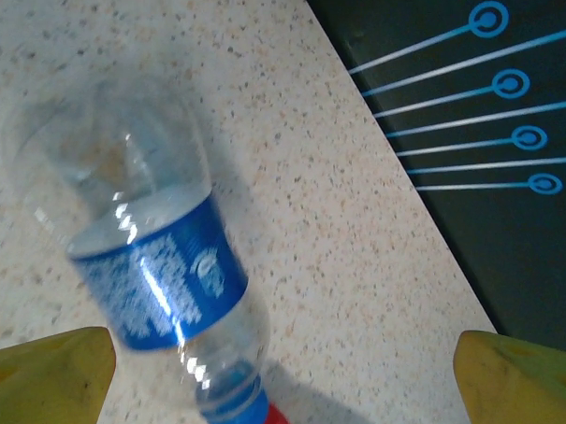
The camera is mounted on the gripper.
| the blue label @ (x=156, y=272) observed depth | 12 centimetres. |
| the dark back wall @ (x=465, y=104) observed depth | 21 centimetres. |
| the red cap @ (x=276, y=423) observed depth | 19 centimetres. |
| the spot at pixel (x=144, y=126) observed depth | 14 centimetres. |
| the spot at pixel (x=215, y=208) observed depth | 14 centimetres. |
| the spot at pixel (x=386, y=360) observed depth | 28 centimetres. |
